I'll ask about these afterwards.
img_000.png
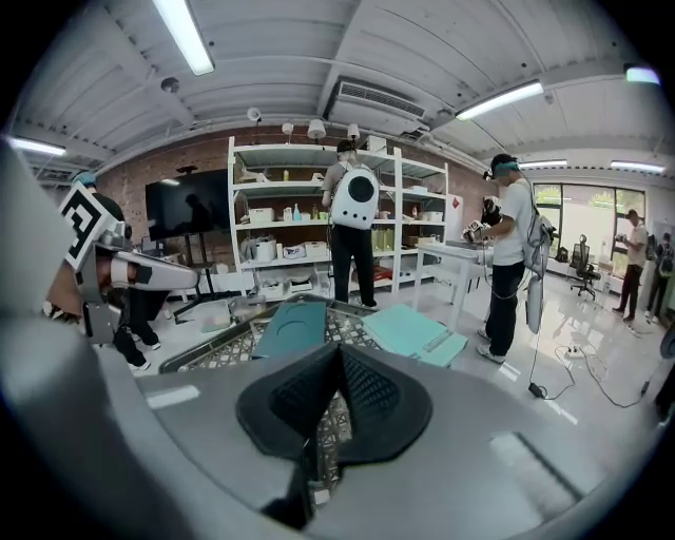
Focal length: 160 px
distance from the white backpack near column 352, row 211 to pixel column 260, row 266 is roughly 1.17 metres
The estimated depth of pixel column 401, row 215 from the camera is 1.93 metres.
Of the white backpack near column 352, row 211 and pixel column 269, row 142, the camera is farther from pixel column 269, row 142.
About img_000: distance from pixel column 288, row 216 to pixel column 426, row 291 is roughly 2.11 metres
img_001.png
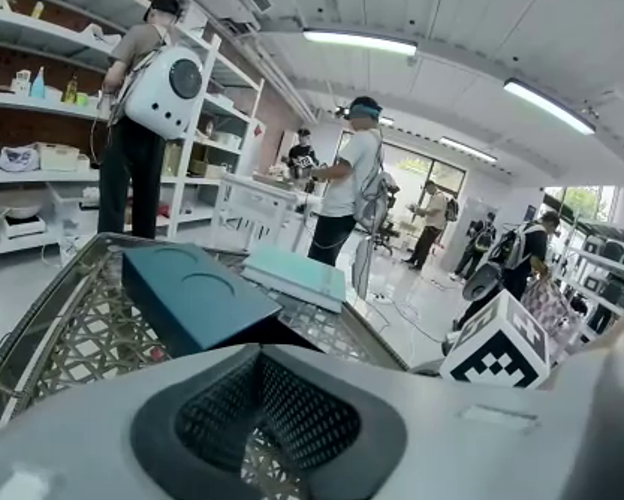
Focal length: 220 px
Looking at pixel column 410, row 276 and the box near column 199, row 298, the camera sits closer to the box near column 199, row 298.
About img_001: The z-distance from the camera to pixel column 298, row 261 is 0.61 metres.
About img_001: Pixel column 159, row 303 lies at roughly 0.24 metres from the camera.
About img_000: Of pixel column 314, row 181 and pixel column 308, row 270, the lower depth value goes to pixel column 314, row 181.
